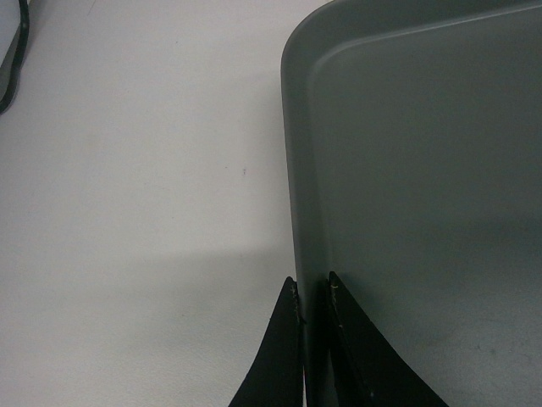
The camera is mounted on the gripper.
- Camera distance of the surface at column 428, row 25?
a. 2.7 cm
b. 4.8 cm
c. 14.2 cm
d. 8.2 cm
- c
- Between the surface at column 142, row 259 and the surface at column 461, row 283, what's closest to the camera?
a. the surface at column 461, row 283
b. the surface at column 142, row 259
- a
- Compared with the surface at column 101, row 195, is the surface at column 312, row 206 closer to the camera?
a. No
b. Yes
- b
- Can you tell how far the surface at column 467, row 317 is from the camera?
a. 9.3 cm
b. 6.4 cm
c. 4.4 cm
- a
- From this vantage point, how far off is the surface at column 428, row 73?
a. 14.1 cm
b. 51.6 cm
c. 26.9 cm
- a
